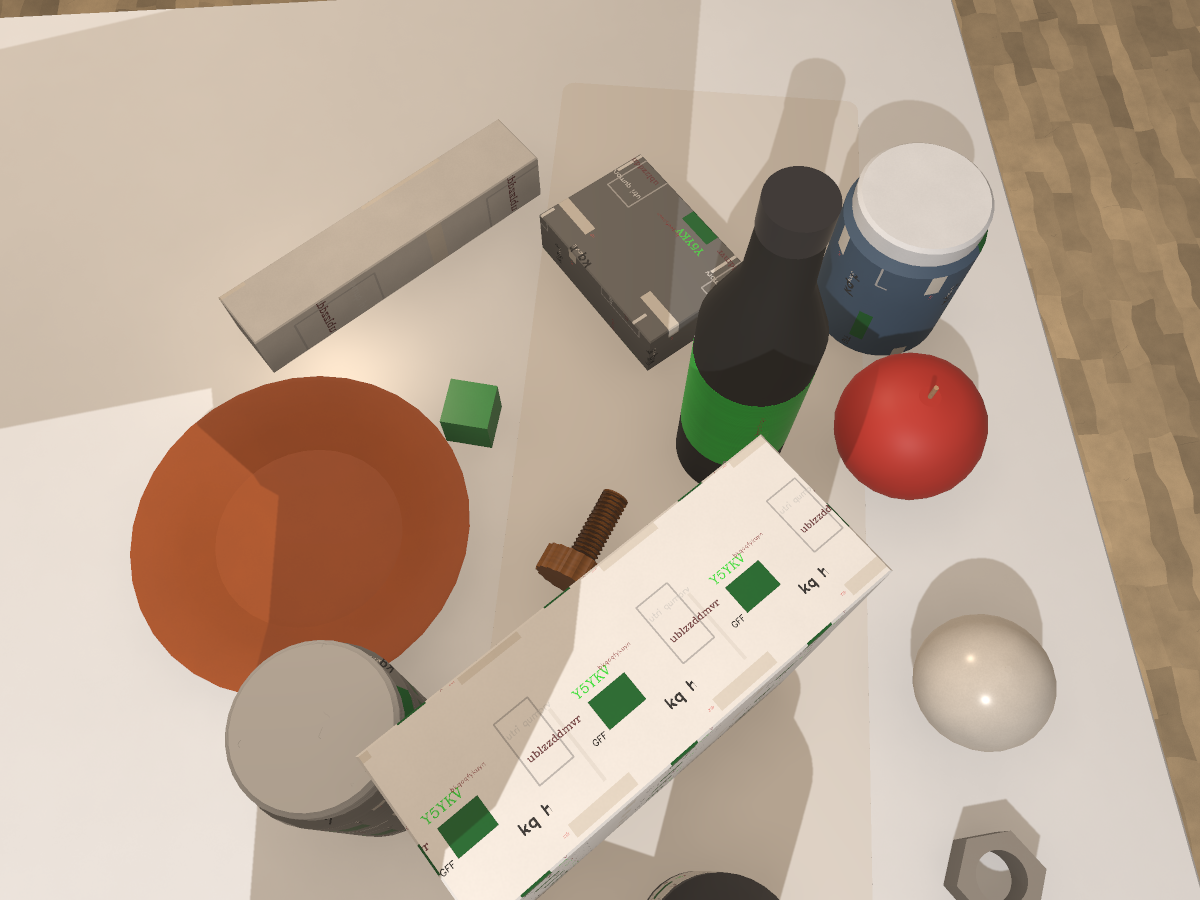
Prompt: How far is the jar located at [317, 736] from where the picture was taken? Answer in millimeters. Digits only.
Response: 376

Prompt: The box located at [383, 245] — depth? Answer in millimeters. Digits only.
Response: 587

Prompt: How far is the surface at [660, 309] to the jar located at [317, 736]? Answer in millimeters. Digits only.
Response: 308

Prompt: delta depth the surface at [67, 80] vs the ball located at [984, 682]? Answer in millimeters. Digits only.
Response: 223

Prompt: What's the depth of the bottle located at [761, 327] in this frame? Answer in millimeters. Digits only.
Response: 415

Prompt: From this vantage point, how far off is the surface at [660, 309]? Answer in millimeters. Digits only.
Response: 571

